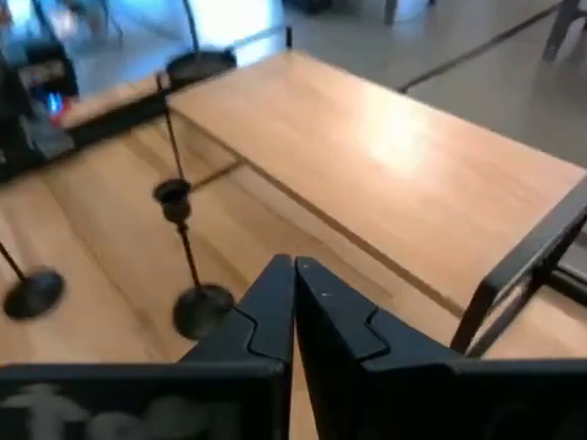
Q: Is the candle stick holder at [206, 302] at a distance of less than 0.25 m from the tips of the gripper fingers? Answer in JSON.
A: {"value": false}
